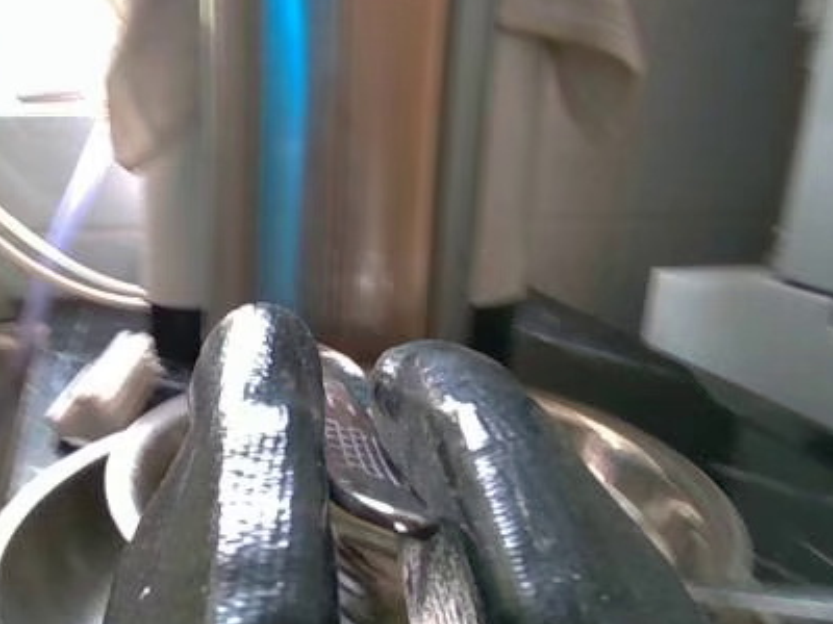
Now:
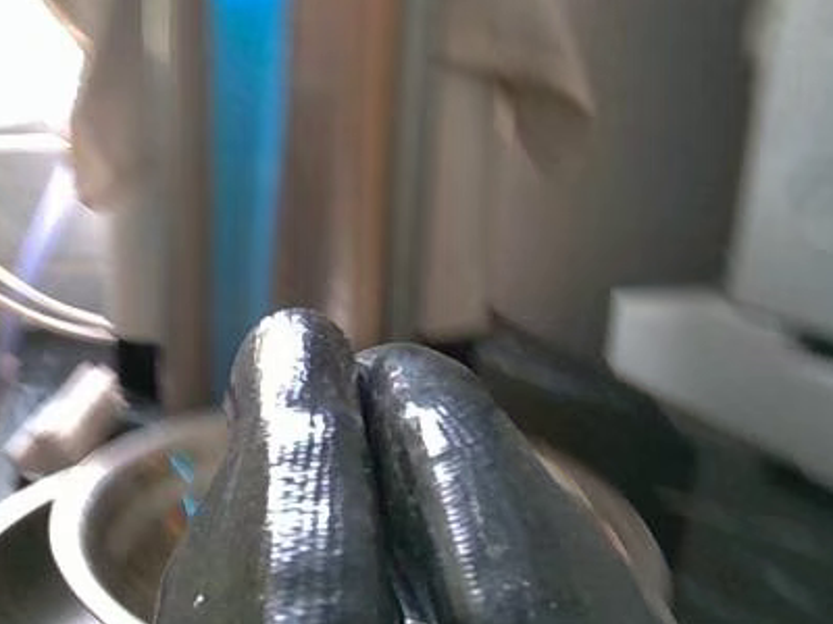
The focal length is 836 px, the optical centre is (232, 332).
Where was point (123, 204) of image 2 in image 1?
[164, 168]
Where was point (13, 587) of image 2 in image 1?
[72, 547]
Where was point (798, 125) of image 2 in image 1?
out of view
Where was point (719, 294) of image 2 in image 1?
[763, 268]
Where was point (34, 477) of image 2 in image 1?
[77, 442]
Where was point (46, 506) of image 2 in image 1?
[96, 466]
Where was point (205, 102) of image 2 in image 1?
[255, 60]
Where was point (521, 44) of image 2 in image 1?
[570, 6]
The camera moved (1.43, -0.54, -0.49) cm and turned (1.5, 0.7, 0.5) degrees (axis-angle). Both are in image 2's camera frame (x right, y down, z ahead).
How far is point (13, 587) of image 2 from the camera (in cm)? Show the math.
Match in image 1: (72, 547)
Lens distortion: small
Without the rotation = (72, 547) rotated by (-1.5, -0.7, -0.5) degrees = (62, 572)
Shift in x = 62 - 13 = 49 px
Pixels from centre = 62 - 232 = -170 px
Depth = (focal length · move right - pixels from centre · move ahead) / shift = (836 · 1.43 - (-170) · (-0.49)) / 49 = (1195.48 - 83.3) / 49 = 1112.18 / 49 = 22.7 cm
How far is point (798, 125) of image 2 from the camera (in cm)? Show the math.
Match in image 1: out of view, so can't triangulate
Estimated depth ≈ 41.9 cm
